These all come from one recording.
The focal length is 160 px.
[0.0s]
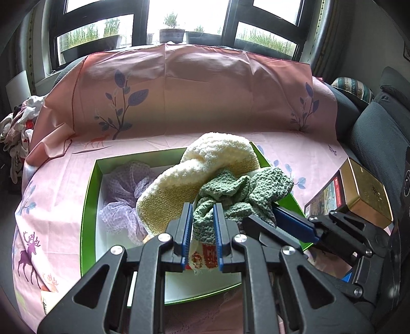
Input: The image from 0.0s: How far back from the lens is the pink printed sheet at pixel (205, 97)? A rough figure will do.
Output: 15 in.
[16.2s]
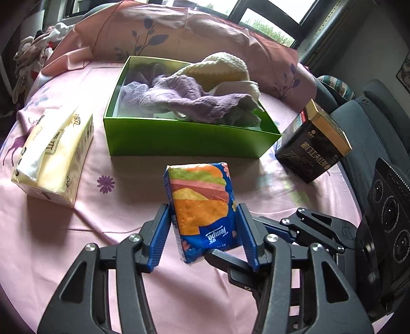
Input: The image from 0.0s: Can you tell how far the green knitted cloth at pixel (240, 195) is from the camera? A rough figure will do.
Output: The camera is 5 in from the green knitted cloth at pixel (240, 195).
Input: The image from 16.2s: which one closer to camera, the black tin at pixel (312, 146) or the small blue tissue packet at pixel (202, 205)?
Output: That would be the small blue tissue packet.
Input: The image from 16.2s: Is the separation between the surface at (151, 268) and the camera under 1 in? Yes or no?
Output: No
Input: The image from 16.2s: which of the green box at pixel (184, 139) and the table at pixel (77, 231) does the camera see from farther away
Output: I'd go with the green box.
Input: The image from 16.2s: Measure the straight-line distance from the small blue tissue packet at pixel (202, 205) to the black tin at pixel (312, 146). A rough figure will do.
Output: That's roughly 11 in.
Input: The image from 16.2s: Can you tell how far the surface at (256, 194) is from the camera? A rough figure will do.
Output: The camera is 10 in from the surface at (256, 194).
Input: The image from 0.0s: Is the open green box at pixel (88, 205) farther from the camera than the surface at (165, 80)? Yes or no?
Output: No
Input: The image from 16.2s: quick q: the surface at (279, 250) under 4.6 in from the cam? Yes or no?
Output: Yes
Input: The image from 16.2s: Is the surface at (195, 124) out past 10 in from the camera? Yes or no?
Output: No
